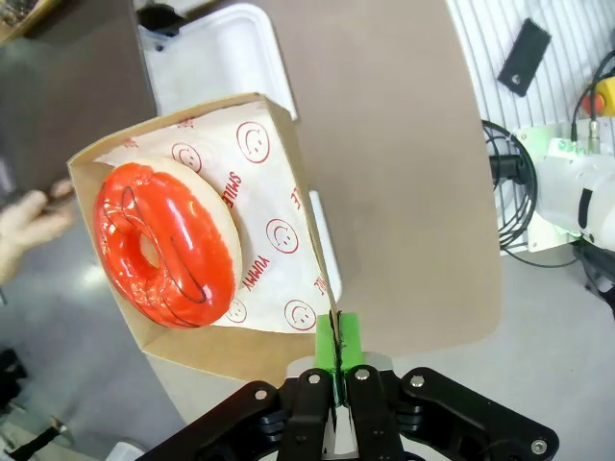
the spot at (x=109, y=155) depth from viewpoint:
164 millimetres.
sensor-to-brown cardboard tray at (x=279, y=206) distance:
148 millimetres.
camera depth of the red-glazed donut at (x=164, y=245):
139 millimetres.
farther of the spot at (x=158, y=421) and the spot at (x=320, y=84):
The spot at (x=158, y=421).
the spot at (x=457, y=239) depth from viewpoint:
476 millimetres.
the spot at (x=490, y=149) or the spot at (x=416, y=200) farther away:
The spot at (x=490, y=149).
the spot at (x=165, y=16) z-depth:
381 millimetres.
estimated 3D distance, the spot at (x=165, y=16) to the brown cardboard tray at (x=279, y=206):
409 millimetres.
